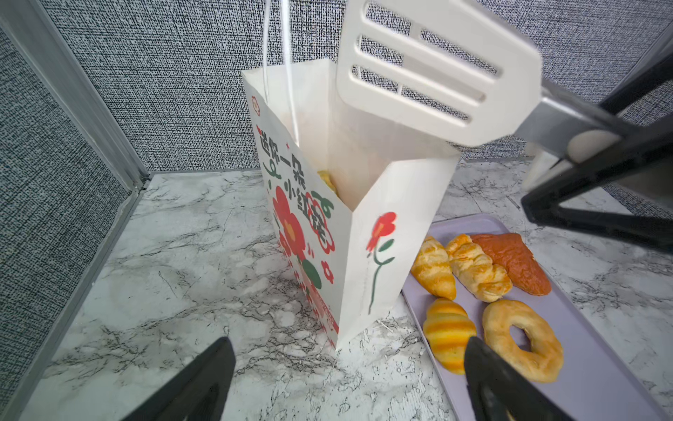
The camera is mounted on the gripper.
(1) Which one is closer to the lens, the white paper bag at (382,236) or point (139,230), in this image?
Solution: the white paper bag at (382,236)
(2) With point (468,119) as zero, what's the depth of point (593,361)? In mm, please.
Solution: 230mm
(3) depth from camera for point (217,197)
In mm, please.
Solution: 490mm
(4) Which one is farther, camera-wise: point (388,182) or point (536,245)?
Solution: point (536,245)
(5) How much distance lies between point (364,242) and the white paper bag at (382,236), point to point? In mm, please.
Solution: 22mm
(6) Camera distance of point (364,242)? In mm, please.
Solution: 184mm
